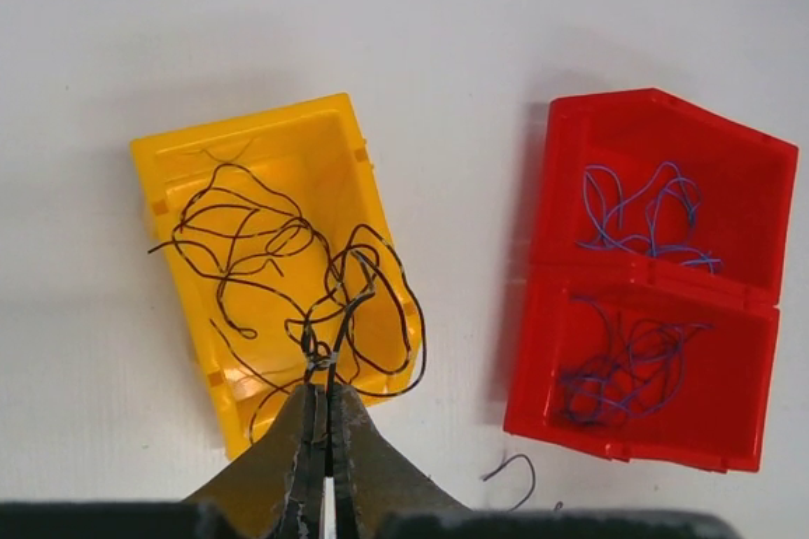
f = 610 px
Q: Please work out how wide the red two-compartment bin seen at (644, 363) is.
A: Around 0.179 m
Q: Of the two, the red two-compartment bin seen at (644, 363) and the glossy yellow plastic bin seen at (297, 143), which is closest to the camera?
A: The glossy yellow plastic bin
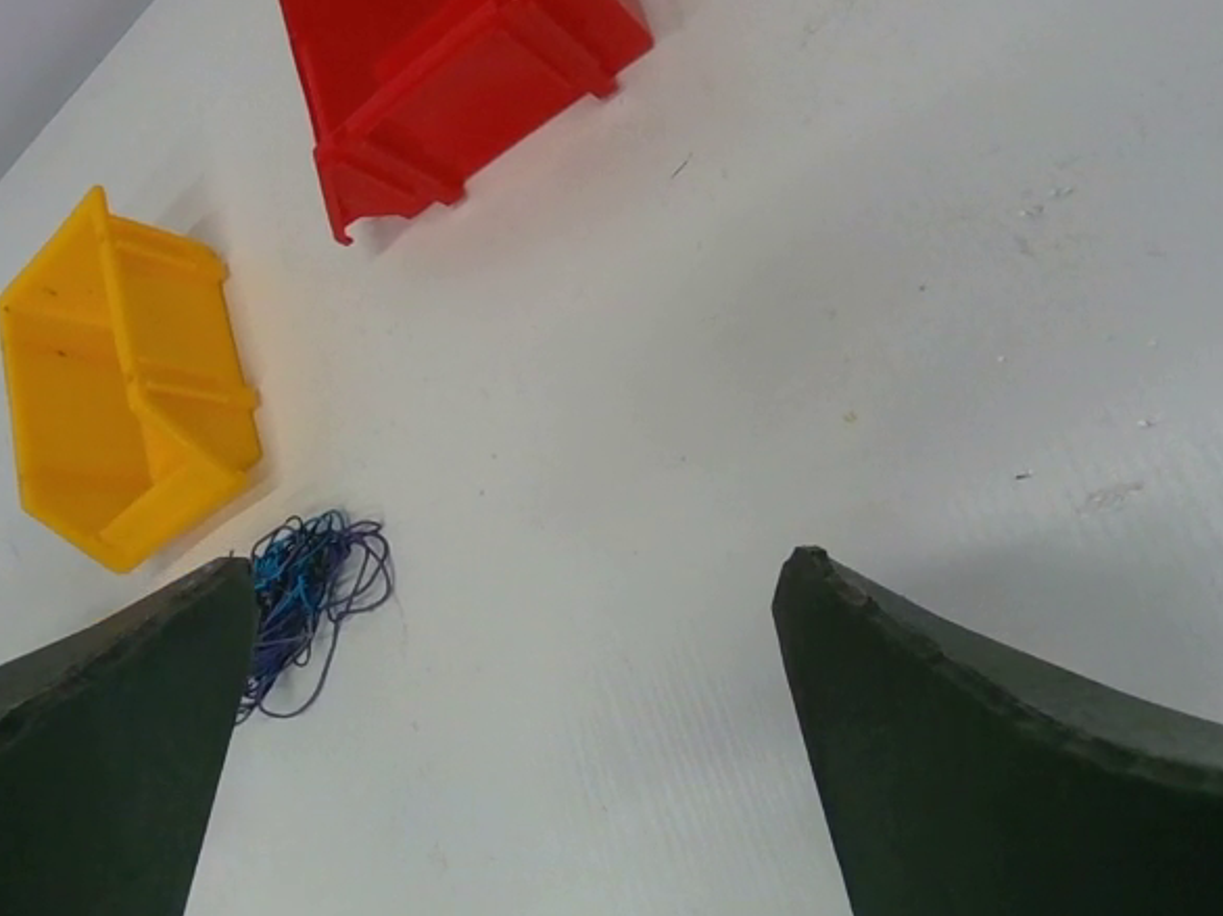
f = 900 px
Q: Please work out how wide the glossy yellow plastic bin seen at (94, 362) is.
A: Around 0.136 m
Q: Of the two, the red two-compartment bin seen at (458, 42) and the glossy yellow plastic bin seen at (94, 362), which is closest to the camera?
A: The red two-compartment bin
